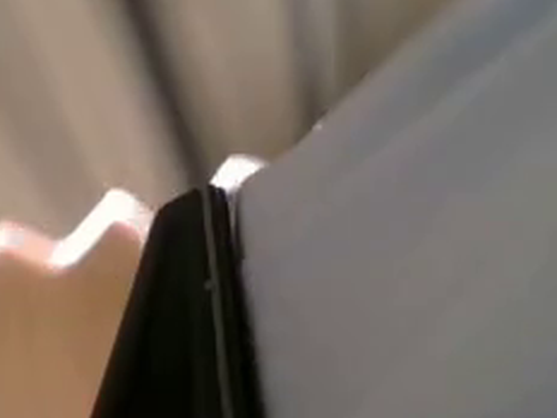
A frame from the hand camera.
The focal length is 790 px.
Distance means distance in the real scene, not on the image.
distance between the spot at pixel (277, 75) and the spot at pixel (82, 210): 0.386 m.
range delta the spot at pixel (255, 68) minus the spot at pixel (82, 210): -0.170 m.
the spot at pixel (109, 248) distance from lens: 1.227 m.
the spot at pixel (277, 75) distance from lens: 1.034 m.
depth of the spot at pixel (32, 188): 1.128 m.
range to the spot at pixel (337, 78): 1.070 m.
